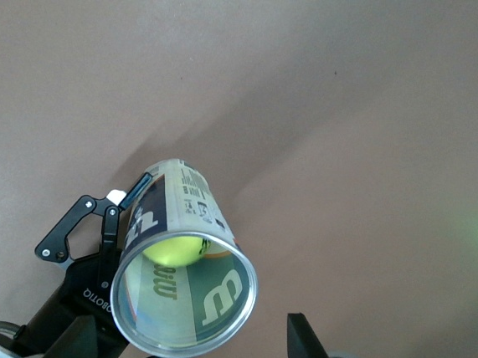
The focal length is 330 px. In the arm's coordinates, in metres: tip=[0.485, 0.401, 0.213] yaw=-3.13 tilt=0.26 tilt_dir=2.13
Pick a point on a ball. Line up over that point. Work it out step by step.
Ball: at (184, 250)
Going straight down, the gripper lands at: (182, 243)
Gap right in the picture ≈ 0.001 m
Gap up in the picture ≈ -0.006 m
Picture right, in the arm's axes = (cos(yaw), sin(yaw)) = (cos(-3.13), sin(-3.13)) = (-1.000, -0.012)
Picture up, in the arm's axes = (-sin(yaw), cos(yaw)) = (0.012, -1.000)
Move = gap right × picture right + gap up × picture up = 0.001 × (-1.000, -0.012) + (-0.006) × (0.012, -1.000) = (-0.001, 0.006) m
New position = tip + move = (0.485, 0.401) + (-0.001, 0.006) = (0.484, 0.407) m
Length of the move = √((-0.001)² + 0.006²) = 0.006 m
Lined up already (within 0.02 m)? 0.006 < 0.02, so yes
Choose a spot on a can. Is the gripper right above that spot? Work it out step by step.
Can: at (184, 286)
Going straight down, the gripper lands at: (182, 243)
Gap right in the picture ≈ -0.001 m
Gap up in the picture ≈ -0.024 m
Picture right, in the arm's axes = (cos(yaw), sin(yaw)) = (cos(-3.13), sin(-3.13)) = (-1.000, -0.012)
Picture up, in the arm's axes = (-sin(yaw), cos(yaw)) = (0.012, -1.000)
Move = gap right × picture right + gap up × picture up = -0.001 × (-1.000, -0.012) + (-0.024) × (0.012, -1.000) = (0.001, 0.024) m
New position = tip + move = (0.485, 0.401) + (0.001, 0.024) = (0.486, 0.425) m
Length of the move = √(0.001² + 0.024²) = 0.024 m
Lined up (within 0.02 m)? 0.024 ≥ 0.02, so no
